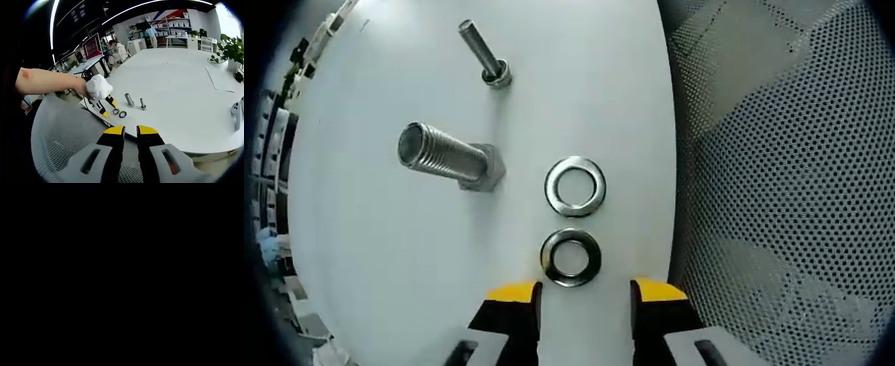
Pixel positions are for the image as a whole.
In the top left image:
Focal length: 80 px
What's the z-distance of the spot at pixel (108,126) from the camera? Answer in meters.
0.333
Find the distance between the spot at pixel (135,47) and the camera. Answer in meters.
3.340
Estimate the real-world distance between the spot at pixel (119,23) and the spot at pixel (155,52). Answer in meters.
5.516
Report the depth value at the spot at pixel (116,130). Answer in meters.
0.093
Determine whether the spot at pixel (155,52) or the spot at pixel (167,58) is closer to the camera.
spot at pixel (167,58)
